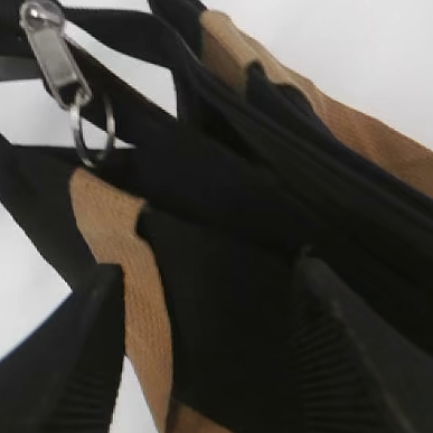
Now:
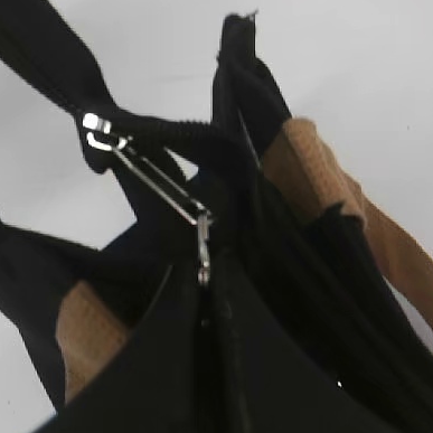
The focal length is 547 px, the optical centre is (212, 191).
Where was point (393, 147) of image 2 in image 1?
[361, 61]
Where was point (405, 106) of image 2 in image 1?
[364, 23]
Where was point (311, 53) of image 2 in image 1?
[268, 2]
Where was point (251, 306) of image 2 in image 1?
on the gripper
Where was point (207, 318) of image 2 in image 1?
on the gripper
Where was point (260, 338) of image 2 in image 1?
on the gripper
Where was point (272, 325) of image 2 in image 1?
on the gripper
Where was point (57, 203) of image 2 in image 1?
hidden
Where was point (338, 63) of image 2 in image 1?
[294, 3]
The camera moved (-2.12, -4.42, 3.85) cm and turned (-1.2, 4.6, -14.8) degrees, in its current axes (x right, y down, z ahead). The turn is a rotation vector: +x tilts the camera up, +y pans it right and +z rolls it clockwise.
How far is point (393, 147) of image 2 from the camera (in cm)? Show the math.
Match in image 1: (361, 61)
Lens distortion: small
Corrected for the turn = (361, 61) rotated by (1.2, -4.6, 14.8) degrees = (345, 88)
Parallax in y = 88 - 147 = -59 px
Pixels from centre = 88 - 191 = -103 px
Depth = (focal length * move down - pixels from centre * move ahead) / parallax = (547 * (-4.42) - (-103) * 3.85) / (-59) = (-2417.74 - (-396.55)) / (-59) = -2021.19 / (-59) = 34.3 cm
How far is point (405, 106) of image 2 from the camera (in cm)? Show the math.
Match in image 1: (364, 23)
Lens distortion: small
Corrected for the turn = (364, 23) rotated by (1.2, -4.6, 14.8) degrees = (357, 53)
Parallax in y = 53 - 106 = -53 px
Pixels from centre = 53 - 191 = -138 px
Depth = (focal length * move down - pixels from centre * move ahead) / parallax = (547 * (-4.42) - (-138) * 3.85) / (-53) = (-2417.74 - (-531.3)) / (-53) = -1886.44 / (-53) = 35.6 cm
